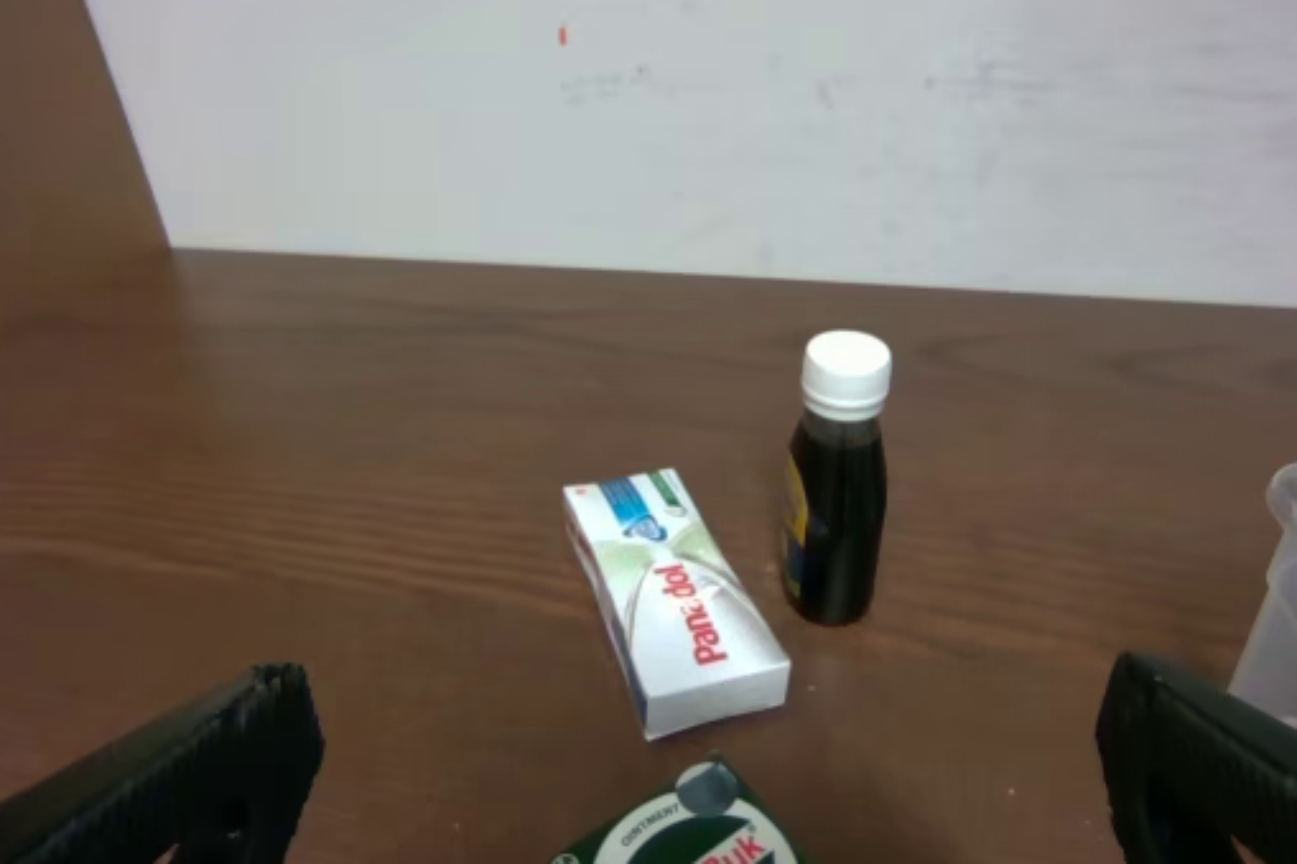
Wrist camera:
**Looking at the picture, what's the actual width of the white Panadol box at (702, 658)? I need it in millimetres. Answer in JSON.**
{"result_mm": 49}

